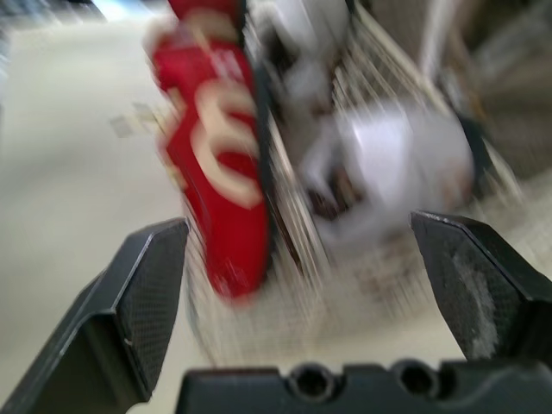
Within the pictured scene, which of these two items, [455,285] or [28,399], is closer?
[28,399]

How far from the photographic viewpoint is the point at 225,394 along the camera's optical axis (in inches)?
1.79

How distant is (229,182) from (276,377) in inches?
5.59

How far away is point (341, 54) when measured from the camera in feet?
0.760

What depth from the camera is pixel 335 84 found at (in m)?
0.245

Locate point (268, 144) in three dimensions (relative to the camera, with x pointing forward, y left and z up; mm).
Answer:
(189, 5, 35)

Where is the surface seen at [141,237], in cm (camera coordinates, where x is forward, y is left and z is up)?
(7.7, 3.1, -0.7)

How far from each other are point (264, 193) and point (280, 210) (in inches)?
0.52

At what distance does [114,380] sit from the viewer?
0.063 metres

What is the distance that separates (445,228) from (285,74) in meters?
0.187

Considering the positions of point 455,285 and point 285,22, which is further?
point 285,22

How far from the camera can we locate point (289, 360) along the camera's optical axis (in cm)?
25.2

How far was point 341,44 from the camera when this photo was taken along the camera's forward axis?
225 mm

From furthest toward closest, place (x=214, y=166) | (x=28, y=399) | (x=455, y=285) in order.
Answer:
(x=214, y=166) > (x=455, y=285) > (x=28, y=399)

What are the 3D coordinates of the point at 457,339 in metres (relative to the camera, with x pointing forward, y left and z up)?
(0.078, -0.042, -0.031)

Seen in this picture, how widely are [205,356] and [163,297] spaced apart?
0.200 meters

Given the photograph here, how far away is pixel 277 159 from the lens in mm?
190

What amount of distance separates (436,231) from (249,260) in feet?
0.385

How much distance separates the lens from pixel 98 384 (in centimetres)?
6.0

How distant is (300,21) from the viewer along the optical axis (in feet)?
0.684

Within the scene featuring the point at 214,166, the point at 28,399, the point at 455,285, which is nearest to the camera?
the point at 28,399

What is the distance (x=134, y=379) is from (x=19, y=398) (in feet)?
0.064

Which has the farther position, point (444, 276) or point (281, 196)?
point (281, 196)
